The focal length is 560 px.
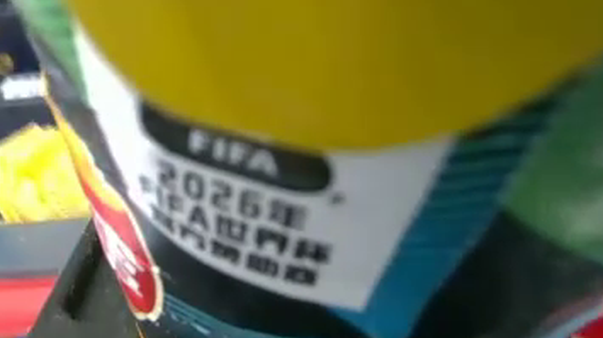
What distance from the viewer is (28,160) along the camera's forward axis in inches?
13.83

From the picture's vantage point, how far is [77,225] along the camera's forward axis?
0.382 metres

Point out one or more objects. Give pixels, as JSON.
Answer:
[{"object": "yellow-lidded can", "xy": [354, 92]}]

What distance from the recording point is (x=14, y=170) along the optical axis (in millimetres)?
355

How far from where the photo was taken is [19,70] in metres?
0.457
